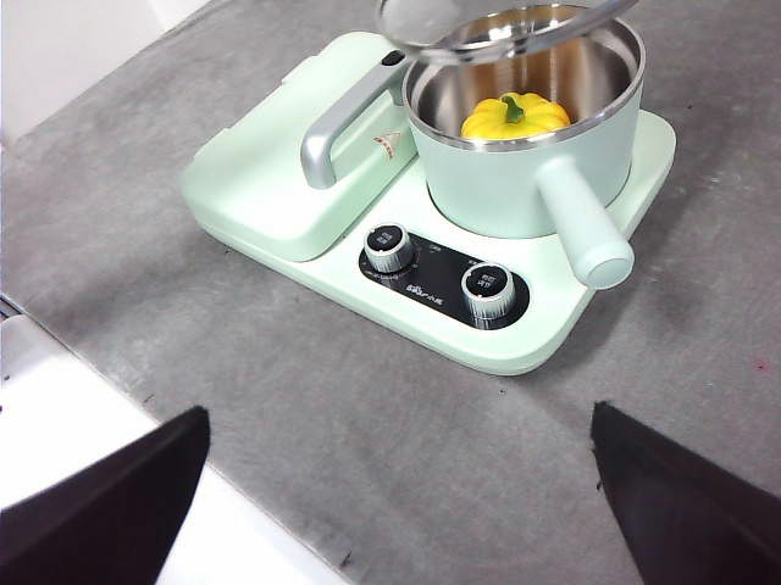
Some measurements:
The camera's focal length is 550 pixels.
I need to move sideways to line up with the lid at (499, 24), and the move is 7.2 cm to the right.
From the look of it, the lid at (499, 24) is 40.2 cm from the camera.
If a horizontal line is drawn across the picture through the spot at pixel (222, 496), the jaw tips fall above it.
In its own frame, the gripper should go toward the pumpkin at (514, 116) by 8.0 cm to the right and 4.6 cm up.
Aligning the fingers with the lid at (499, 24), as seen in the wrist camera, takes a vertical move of 10.7 cm up.
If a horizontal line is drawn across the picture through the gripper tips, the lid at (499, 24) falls above it.
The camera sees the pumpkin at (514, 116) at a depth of 38.8 cm.
